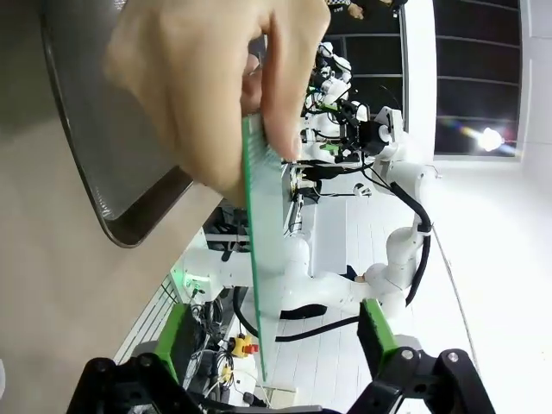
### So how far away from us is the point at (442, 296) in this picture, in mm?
2827 mm

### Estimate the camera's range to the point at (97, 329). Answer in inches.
17 in

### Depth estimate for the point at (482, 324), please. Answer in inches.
95 in

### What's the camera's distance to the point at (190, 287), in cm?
95 cm

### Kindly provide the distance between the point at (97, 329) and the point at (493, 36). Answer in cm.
684 cm

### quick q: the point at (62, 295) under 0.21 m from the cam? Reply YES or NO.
NO

